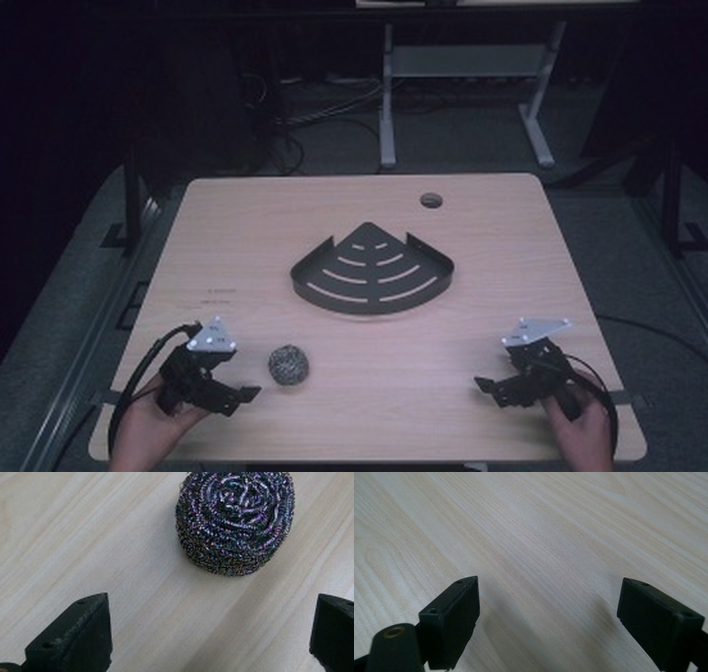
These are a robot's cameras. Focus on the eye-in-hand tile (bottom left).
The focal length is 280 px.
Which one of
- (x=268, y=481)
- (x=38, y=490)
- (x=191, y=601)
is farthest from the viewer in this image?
(x=38, y=490)

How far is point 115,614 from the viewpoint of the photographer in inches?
5.90

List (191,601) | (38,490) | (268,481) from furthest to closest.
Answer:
(38,490) > (191,601) > (268,481)

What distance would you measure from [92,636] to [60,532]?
0.344ft

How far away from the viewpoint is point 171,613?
14.9 cm

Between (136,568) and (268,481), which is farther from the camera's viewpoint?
(136,568)

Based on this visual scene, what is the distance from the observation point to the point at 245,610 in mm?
149

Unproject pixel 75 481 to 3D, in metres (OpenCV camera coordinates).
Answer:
(-0.063, -0.056, 0.180)

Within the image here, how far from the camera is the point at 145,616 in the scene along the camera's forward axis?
14.9cm

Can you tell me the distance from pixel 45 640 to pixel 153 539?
105mm

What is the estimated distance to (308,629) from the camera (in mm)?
145

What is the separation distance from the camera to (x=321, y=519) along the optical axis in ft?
0.55

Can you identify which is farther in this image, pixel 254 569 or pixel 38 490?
pixel 38 490

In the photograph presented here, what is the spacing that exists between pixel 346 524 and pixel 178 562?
0.343 feet

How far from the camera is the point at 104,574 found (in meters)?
0.16

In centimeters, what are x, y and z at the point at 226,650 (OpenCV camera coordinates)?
(2.6, 4.1, 14.2)

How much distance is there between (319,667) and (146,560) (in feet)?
0.36

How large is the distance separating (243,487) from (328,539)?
71 mm

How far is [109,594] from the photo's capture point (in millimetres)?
154

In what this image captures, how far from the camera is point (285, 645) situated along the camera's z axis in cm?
14.2

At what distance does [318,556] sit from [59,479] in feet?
0.54

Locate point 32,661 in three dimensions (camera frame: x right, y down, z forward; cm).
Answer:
(-3.4, 2.1, 6.4)
